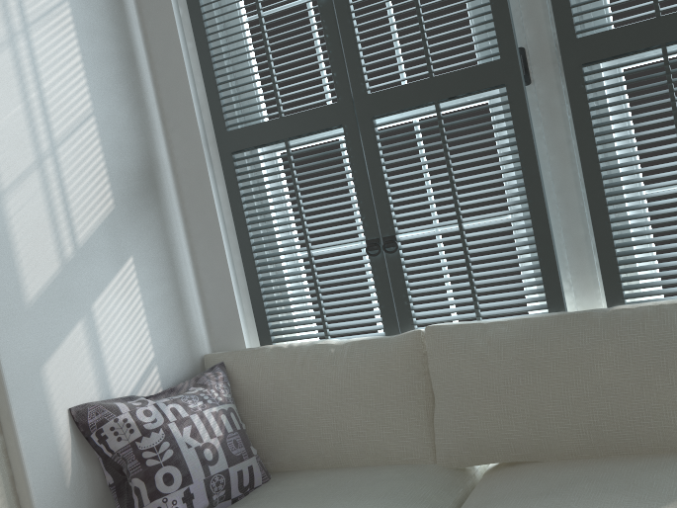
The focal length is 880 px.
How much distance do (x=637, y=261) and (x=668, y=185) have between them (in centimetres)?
18

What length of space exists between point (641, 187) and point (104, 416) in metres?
1.35

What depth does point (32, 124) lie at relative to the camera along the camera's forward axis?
2.06 metres

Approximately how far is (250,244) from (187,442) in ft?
2.00

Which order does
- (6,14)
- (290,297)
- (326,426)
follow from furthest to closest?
(290,297) > (326,426) > (6,14)

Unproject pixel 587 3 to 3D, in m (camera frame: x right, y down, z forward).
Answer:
(0.56, -0.56, 2.00)

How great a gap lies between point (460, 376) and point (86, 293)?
94 cm

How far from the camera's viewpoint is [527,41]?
83.4 inches

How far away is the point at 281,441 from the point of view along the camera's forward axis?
2.33 metres

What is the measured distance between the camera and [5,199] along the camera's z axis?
6.40ft

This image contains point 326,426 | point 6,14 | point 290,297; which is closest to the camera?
point 6,14

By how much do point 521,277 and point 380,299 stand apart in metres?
0.37

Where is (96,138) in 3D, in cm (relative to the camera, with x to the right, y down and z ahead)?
(-63, -30, 226)

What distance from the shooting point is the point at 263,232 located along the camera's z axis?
2513 mm

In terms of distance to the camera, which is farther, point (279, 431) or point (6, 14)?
point (279, 431)

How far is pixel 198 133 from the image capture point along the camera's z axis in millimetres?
2504

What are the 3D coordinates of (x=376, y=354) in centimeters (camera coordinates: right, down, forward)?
(10, 26, 226)

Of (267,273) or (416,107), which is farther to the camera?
(267,273)

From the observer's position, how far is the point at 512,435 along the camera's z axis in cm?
205

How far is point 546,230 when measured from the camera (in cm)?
211

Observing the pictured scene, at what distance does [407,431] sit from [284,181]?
2.61 ft

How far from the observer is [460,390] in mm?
2123

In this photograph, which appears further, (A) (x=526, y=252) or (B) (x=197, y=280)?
(B) (x=197, y=280)
